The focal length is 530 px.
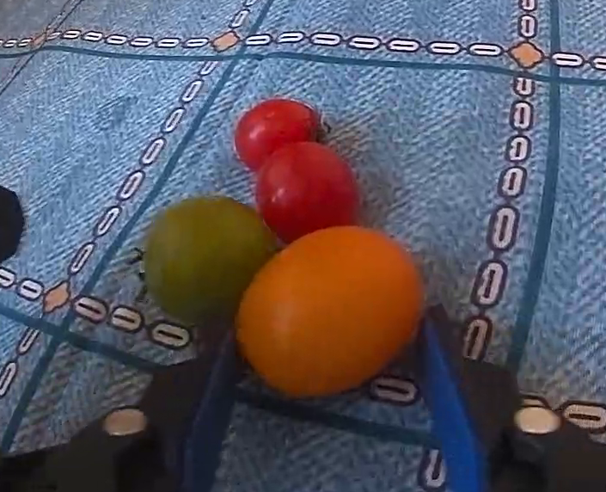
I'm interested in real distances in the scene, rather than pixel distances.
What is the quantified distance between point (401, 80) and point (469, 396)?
0.131m

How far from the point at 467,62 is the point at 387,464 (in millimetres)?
141

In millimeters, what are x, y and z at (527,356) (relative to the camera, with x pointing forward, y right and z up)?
(119, 54, -28)

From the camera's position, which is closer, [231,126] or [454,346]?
[454,346]

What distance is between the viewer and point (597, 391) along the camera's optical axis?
0.109m

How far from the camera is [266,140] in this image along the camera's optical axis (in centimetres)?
15.5

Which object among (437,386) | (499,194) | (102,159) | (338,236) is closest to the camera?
(437,386)

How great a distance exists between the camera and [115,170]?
19.0 centimetres

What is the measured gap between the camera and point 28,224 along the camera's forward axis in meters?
0.185

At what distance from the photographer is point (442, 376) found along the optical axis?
96mm

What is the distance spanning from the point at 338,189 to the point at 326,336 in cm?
4.7

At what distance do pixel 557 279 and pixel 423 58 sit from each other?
0.334ft

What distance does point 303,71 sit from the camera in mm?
197

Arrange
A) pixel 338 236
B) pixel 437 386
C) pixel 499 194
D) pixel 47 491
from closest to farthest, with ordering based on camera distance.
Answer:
pixel 47 491
pixel 437 386
pixel 338 236
pixel 499 194

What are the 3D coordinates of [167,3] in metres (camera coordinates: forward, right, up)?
(0.251, -0.073, 0.125)

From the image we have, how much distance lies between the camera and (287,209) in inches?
5.49

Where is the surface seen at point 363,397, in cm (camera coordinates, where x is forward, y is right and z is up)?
(12.5, 1.4, -3.7)

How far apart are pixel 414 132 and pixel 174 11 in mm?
153

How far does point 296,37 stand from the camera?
8.21 inches

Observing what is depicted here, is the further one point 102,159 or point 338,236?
point 102,159

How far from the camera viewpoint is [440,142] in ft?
0.535

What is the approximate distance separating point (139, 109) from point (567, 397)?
0.188 meters

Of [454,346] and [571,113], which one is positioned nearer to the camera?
[454,346]
